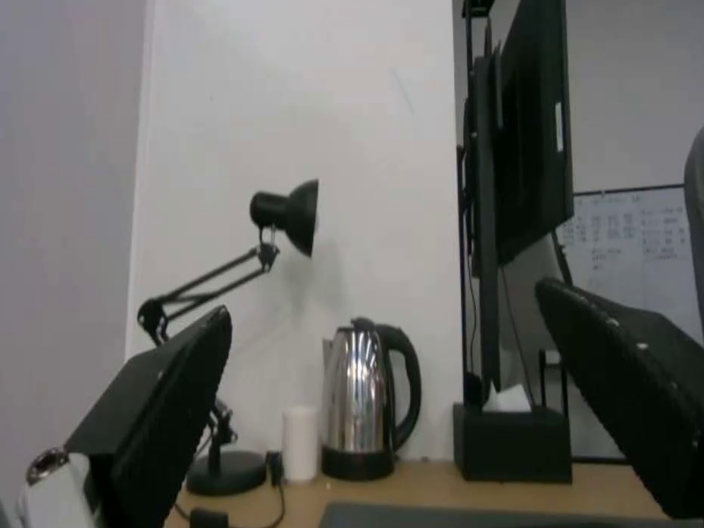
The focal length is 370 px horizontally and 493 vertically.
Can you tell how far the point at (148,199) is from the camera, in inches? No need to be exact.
About 39 inches.
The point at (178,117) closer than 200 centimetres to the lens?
Yes.
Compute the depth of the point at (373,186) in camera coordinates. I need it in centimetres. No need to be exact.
About 90 centimetres.
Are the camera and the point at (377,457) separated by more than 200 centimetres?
No.
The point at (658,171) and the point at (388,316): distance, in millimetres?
About 2769 millimetres.
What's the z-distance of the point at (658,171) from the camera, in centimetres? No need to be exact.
About 260 centimetres.
